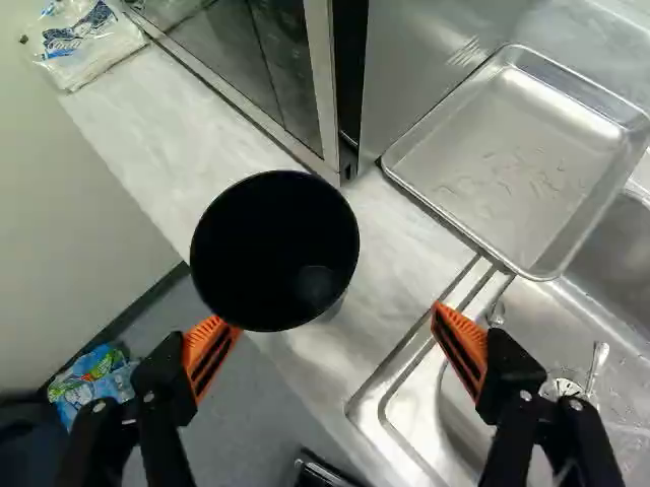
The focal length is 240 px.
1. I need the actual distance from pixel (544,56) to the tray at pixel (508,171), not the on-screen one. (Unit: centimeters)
Around 20.4 centimeters.
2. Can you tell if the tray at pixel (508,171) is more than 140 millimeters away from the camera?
yes
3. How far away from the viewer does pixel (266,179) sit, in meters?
I'd estimate 0.131 meters.
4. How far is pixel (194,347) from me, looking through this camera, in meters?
That's 0.126 meters.
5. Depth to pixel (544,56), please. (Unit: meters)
Depth: 0.333 meters.
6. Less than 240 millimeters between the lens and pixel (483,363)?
yes
